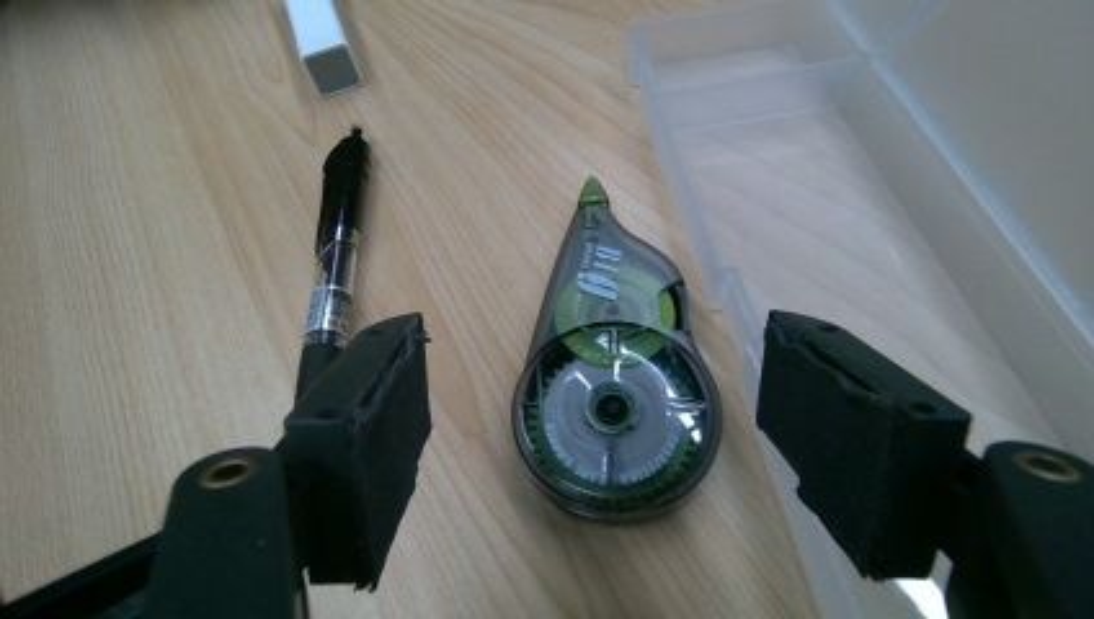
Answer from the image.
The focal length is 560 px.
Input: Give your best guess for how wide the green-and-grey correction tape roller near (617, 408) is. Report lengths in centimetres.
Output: About 4.7 cm
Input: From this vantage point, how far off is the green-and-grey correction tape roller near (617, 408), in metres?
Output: About 0.132 m
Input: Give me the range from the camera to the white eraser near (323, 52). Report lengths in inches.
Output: About 8.5 in
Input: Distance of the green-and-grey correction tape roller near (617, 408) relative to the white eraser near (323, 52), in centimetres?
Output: About 18.0 cm
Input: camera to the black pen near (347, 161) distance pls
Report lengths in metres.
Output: About 0.194 m
